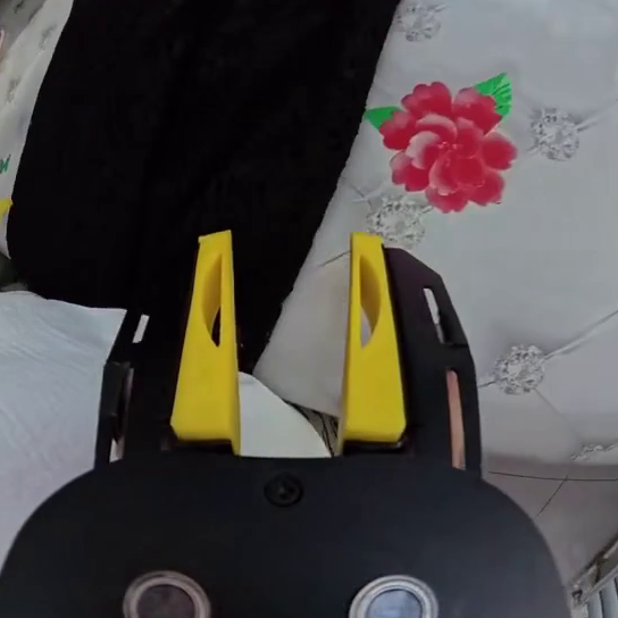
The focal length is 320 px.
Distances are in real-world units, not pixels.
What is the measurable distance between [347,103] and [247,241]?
0.353 ft

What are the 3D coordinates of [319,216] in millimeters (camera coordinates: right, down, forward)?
(7, -55, 186)

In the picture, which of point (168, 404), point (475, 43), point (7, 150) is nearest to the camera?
point (168, 404)

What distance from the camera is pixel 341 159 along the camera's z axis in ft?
0.577

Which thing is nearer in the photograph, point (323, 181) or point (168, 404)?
point (168, 404)

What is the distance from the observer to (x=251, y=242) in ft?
0.643

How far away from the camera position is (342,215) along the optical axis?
183mm

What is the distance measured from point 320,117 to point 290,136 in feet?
0.075

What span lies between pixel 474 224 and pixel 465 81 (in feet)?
0.281

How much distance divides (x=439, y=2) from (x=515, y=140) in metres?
0.104

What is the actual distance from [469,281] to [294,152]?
5.07 inches

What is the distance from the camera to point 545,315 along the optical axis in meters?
0.161

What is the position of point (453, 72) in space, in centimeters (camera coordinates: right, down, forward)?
(9.2, -13.4, 14.5)

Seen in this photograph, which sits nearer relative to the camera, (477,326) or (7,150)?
(477,326)

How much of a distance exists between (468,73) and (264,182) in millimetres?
146

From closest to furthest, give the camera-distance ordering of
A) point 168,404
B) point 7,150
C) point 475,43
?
point 168,404 < point 475,43 < point 7,150

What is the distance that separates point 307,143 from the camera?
0.176m

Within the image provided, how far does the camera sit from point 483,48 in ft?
0.445

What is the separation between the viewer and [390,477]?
53 millimetres

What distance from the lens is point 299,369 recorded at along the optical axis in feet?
0.688

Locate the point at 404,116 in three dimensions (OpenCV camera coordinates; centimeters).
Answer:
(6.0, -10.9, 16.1)

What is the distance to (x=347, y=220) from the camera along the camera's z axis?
0.601 ft
